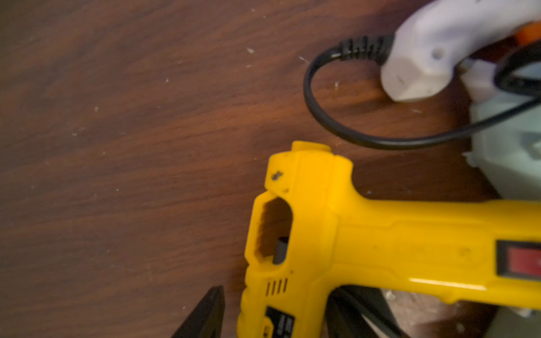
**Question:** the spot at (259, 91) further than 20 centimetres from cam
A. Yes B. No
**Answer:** B.

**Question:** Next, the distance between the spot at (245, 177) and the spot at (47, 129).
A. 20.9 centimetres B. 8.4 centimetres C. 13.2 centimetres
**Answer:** C.

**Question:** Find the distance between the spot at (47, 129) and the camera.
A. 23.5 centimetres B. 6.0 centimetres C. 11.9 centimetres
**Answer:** C.

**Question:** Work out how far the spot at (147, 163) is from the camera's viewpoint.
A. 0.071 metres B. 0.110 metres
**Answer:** B.

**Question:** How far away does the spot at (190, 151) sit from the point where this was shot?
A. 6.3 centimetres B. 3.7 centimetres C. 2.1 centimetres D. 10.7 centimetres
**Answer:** D.

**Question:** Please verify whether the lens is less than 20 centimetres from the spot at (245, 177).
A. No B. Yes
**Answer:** B.

